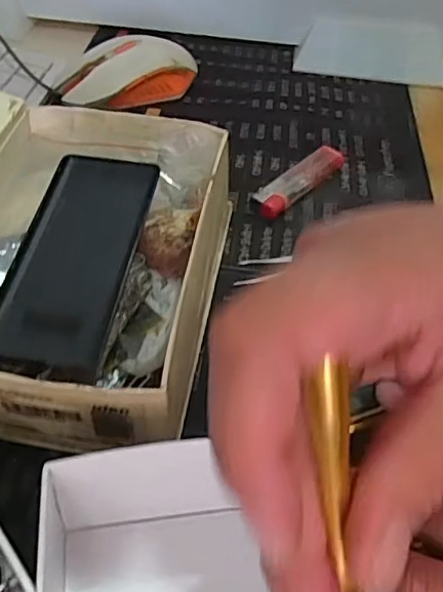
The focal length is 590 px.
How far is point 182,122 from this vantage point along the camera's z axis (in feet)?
1.16

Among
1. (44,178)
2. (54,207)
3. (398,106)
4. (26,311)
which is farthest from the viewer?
(398,106)

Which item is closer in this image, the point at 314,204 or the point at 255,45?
the point at 314,204

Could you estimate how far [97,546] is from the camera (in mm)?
236

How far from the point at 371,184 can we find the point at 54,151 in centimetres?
21.9

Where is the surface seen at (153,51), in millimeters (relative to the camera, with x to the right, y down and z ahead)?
(-55, -196, 462)

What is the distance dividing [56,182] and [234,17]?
39.1 centimetres

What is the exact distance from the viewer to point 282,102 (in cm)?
47.9

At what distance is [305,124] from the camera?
1.510ft

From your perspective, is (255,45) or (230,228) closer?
(230,228)

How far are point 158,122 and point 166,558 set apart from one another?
24.1 centimetres

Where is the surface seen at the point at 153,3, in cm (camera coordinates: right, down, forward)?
(-7.0, -30.0, 58.9)

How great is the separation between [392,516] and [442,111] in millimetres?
443

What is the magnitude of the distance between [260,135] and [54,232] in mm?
217

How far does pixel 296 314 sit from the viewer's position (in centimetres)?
11.6

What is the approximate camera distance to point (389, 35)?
52.9cm

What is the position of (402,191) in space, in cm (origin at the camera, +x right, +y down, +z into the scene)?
(12.7, -7.4, 41.7)

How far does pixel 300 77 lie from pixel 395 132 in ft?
0.36

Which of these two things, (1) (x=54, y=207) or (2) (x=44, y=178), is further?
(2) (x=44, y=178)

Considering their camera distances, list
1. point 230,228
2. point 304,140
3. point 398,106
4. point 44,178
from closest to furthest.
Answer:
point 44,178, point 230,228, point 304,140, point 398,106

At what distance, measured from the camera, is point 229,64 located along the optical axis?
531mm

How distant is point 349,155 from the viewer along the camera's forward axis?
44.1cm

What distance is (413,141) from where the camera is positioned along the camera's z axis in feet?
1.50
